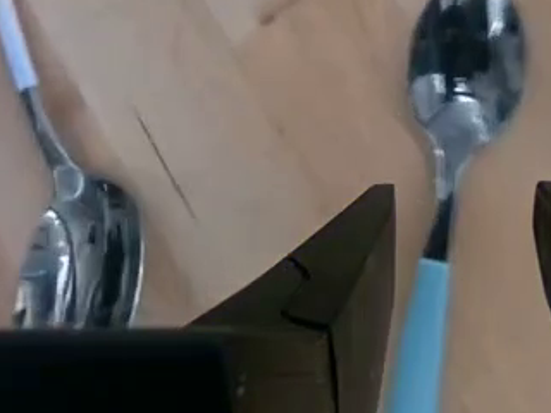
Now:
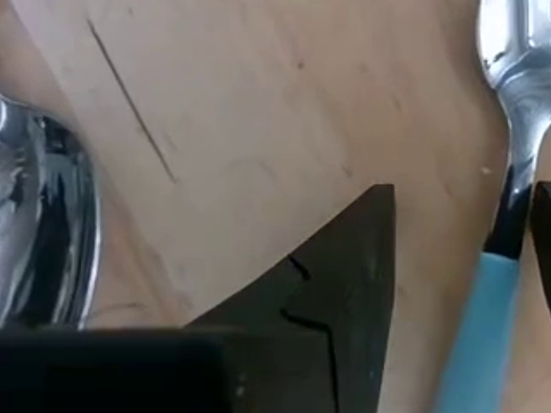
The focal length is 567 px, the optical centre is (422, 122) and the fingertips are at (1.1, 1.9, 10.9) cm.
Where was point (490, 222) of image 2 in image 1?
[425, 237]
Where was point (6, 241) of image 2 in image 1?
[85, 270]
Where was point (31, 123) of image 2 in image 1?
[99, 187]
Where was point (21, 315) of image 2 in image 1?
[94, 321]
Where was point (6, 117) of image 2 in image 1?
[83, 185]
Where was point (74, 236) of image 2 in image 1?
[126, 267]
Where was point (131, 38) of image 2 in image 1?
[166, 122]
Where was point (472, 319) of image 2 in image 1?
[413, 318]
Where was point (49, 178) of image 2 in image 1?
[111, 225]
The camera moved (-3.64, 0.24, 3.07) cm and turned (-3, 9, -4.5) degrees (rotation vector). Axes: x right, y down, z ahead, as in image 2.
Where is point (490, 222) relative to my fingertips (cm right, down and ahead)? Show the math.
Same point in image 1: (425, 237)
Lens distortion: small
Corrected for the turn = (425, 237) rotated by (3, -9, 4.5) degrees = (328, 204)
Parallax in x = 328 − 490 = -162 px
Pixels from centre = 328 − 422 = -94 px
Depth = (focal length × move right − pixels from centre × move ahead) ÷ parallax = (567 × (-3.64) − (-94) × 3.07) ÷ (-162) = (-2063.88 − (-288.58)) ÷ (-162) = -1775.3 ÷ (-162) = 11.0 cm
Right of the camera = (x − centre x) × depth ÷ focal length = (490 − 422) × 11.0 ÷ 567 = 1.3 cm
Down from the camera = (y − centre y) × depth ÷ focal length = (222 − 122) × 11.0 ÷ 567 = 1.9 cm
From the fingertips = (right, down, depth) − fingertips = (1.3, 1.9, 11.0) − (1.1, 1.9, 10.9) = (0.2, 0.0, 0.1) cm
If I closed now, would that point be between the fingertips? yes
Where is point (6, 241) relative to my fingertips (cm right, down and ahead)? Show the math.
Same point in image 1: (85, 270)
Lens distortion: small
Corrected for the turn = (85, 270) rotated by (3, -9, 4.5) degrees = (-55, 221)
Parallax in x = -55 − 6 = -61 px
Pixels from centre = -55 − 422 = -477 px
Depth = (focal length × move right − pixels from centre × move ahead) ÷ parallax = (567 × (-3.64) − (-477) × 3.07) ÷ (-61) = (-2063.88 − (-1464.39)) ÷ (-61) = -599.49 ÷ (-61) = 9.8 cm
Right of the camera = (x − centre x) × depth ÷ focal length = (6 − 422) × 9.8 ÷ 567 = -7.2 cm
Down from the camera = (y − centre y) × depth ÷ focal length = (241 − 122) × 9.8 ÷ 567 = 2.1 cm
From the fingertips = (right, down, depth) − fingertips = (-7.2, 2.1, 9.8) − (1.1, 1.9, 10.9) = (-8.3, 0.2, -1.1) cm
If I closed now, would that point be between the fingertips? no
